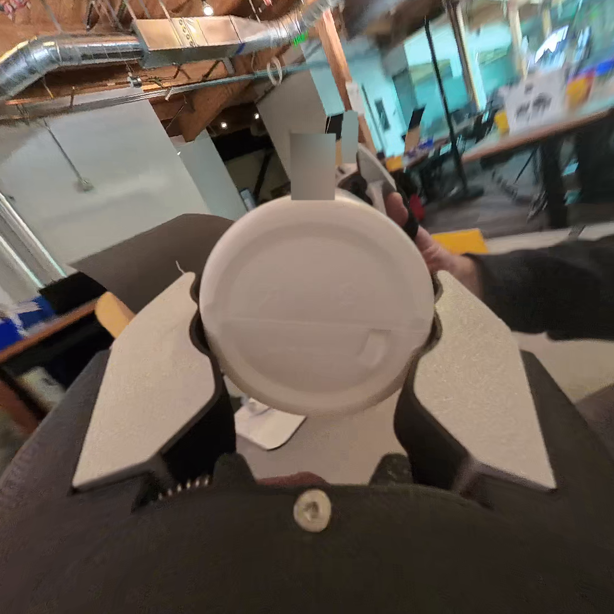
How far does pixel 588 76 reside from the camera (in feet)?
5.61

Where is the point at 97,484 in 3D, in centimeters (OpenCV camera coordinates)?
(-3.8, 3.2, 5.9)

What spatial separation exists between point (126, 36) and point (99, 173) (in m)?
1.80

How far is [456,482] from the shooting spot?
0.06m

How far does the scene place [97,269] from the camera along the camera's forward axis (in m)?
0.59

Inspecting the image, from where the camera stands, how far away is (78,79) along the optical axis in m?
3.53

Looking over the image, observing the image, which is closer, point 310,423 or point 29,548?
point 29,548

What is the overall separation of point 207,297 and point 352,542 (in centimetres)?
6.9

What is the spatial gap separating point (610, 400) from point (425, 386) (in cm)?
41.4

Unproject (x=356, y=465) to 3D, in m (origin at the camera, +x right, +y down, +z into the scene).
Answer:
(0.065, 0.207, 0.417)

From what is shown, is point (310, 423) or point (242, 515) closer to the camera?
point (242, 515)

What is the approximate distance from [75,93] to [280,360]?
4.90 metres

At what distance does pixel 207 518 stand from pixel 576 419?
0.07 m

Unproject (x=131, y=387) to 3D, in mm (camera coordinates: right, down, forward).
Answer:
(-42, 19, 76)

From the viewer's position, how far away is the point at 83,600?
43 millimetres

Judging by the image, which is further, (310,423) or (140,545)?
(310,423)

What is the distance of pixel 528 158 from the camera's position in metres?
3.60

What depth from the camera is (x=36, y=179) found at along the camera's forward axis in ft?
12.05

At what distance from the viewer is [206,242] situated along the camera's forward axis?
0.64m

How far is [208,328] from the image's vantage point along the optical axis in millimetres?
97

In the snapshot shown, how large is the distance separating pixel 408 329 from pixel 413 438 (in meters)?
0.03
